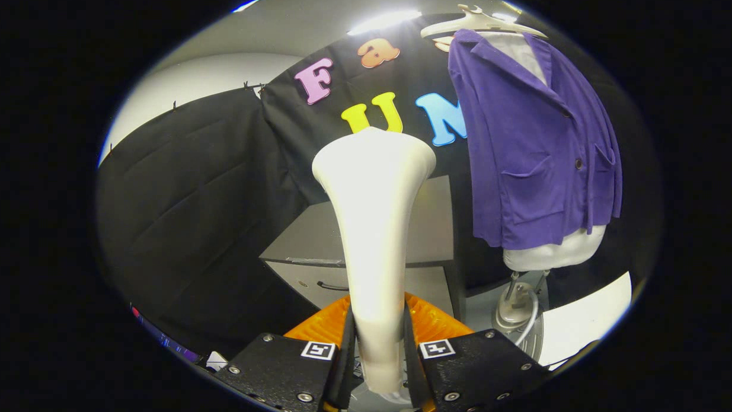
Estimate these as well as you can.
How far off is the white steamer located at x=373, y=227 from whoever took this picture (millimeters)?

about 111 mm

How far do you reckon the metal stand located at x=515, y=311 is from the white steamer located at x=373, y=227 (millimeters)?

about 1066 mm

Roughly how far is the purple jacket located at x=534, y=145 from the point at x=428, y=101 in the actual scene (millimeters)?

about 642 mm

Depth of the point at x=414, y=284 from the viewer (millimeters)?

about 278 mm

